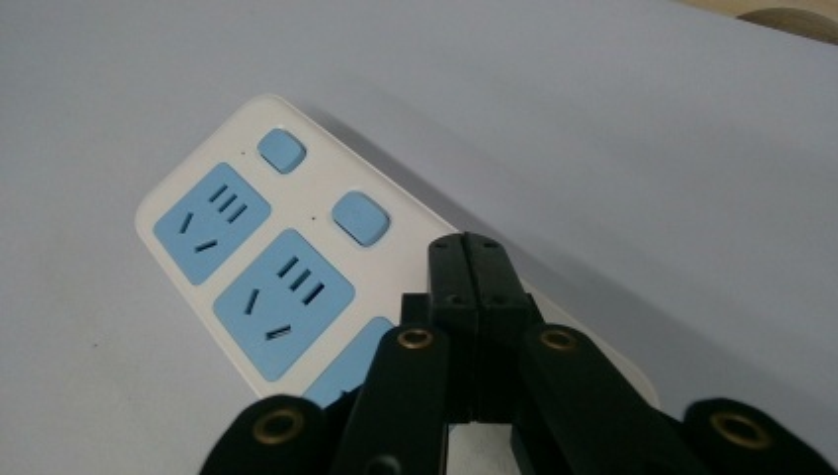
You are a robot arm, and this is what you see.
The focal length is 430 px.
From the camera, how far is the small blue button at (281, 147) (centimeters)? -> 14.5 centimeters
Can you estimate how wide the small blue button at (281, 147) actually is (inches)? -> 0.5 inches
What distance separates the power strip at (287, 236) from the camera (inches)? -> 5.2 inches
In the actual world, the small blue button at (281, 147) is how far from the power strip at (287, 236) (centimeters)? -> 3.3 centimeters
